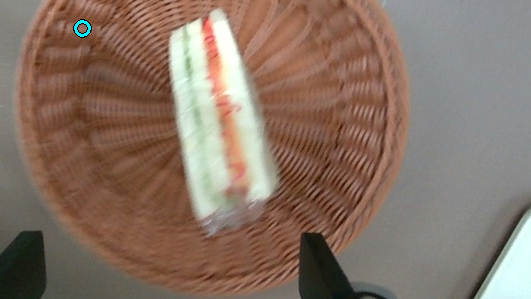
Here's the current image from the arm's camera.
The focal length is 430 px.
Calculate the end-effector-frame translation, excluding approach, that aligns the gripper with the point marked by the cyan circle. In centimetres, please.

left by 8.5 / up by 7.8

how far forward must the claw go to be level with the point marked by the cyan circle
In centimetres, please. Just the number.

19.2

